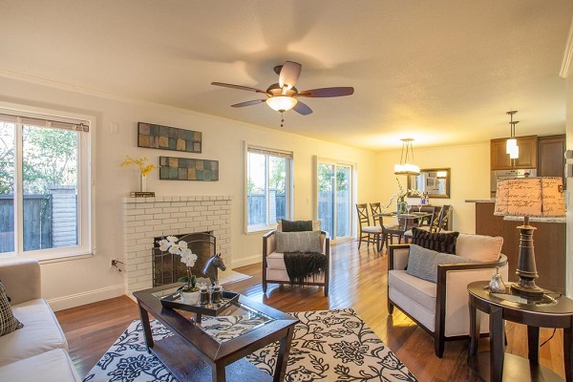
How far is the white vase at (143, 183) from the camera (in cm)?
364.1
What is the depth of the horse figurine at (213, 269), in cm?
212.1
